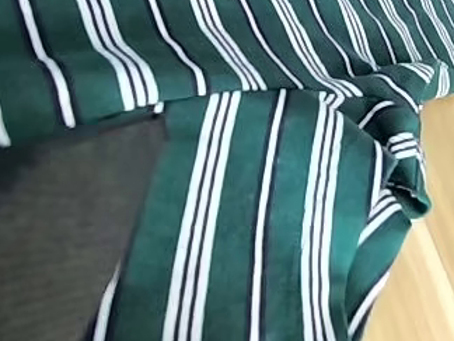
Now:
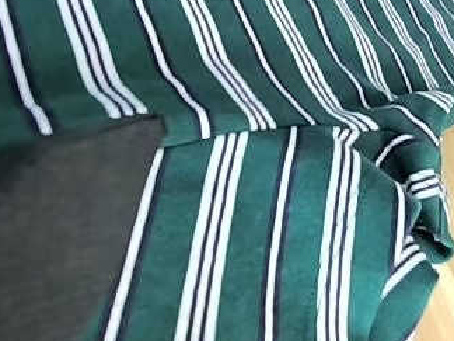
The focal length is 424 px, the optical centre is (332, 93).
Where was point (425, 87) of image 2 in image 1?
[408, 60]
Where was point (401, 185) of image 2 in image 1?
[381, 145]
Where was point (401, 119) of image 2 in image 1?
[384, 88]
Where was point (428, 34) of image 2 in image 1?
[414, 12]
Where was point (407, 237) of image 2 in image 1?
[384, 190]
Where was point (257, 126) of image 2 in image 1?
[248, 87]
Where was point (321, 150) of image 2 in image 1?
[307, 111]
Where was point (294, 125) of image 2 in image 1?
[283, 88]
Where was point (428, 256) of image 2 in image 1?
[404, 208]
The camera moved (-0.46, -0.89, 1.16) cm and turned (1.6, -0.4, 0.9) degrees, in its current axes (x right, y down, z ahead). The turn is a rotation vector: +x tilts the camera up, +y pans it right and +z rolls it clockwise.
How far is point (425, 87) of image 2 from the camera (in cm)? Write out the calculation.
In image 1: (408, 60)
Lens distortion: small
Without the rotation = (408, 60) rotated by (-1.6, 0.4, -0.9) degrees = (410, 71)
Disparity in y = 71 − 87 = -16 px
Pixels from centre = 71 − 93 = -22 px
Depth = (focal length × move down − pixels from centre × move ahead) ÷ disparity = (424 × (-0.89) − (-22) × 1.16) ÷ (-16) = (-377.36 − (-25.52)) ÷ (-16) = -351.84 ÷ (-16) = 22.0 cm
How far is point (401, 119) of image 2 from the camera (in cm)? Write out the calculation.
In image 1: (384, 88)
Lens distortion: small
Without the rotation = (384, 88) rotated by (-1.6, 0.4, -0.9) degrees = (387, 99)
Disparity in y = 99 − 119 = -20 px
Pixels from centre = 99 − 93 = 6 px
Depth = (focal length × move down − pixels from centre × move ahead) ÷ disparity = (424 × (-0.89) − 6 × 1.16) ÷ (-20) = (-377.36 − 6.96) ÷ (-20) = -384.32 ÷ (-20) = 19.2 cm
